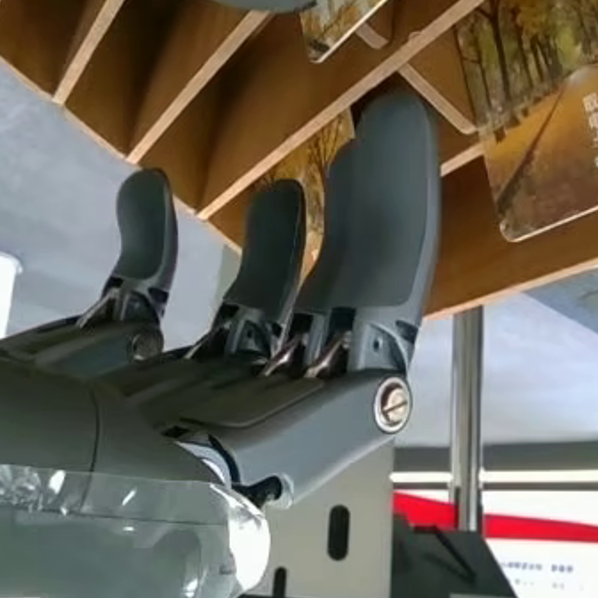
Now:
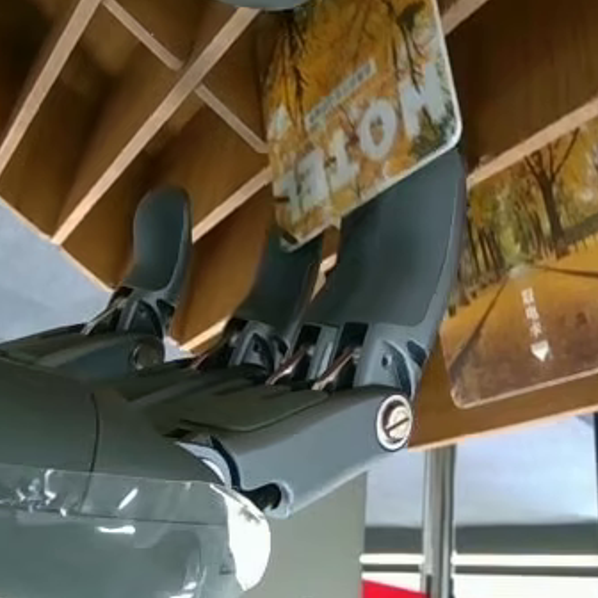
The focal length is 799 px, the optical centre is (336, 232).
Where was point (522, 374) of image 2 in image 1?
[586, 193]
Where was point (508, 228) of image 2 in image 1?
[566, 29]
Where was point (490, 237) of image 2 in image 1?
[544, 43]
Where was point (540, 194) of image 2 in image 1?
out of view
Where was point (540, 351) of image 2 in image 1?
out of view
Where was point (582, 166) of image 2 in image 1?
out of view
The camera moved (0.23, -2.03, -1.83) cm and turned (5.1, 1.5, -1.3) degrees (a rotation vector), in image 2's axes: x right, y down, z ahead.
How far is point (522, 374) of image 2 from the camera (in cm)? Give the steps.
Same point in image 1: (586, 193)
Lens distortion: small
Without the rotation = (586, 193) rotated by (-5.1, -1.5, 1.3) degrees = (563, 270)
Disparity in y = 270 - 374 = -104 px
Pixels from centre = 270 - 232 = 38 px
Depth = (focal length · move down - pixels from centre · move ahead) / disparity = (799 · (-2.03) - 38 · (-1.83)) / (-104) = (-1621.97 - (-69.54)) / (-104) = -1552.43 / (-104) = 14.9 cm
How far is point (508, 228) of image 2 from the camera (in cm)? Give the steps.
Same point in image 1: (566, 29)
Lens distortion: small
Without the rotation = (566, 29) rotated by (-5.1, -1.5, 1.3) degrees = (543, 109)
Disparity in y = 109 - 228 = -119 px
Pixels from centre = 109 - 232 = -123 px
Depth = (focal length · move down - pixels from centre · move ahead) / disparity = (799 · (-2.03) - (-123) · (-1.83)) / (-119) = (-1621.97 - 225.09) / (-119) = -1847.06 / (-119) = 15.5 cm
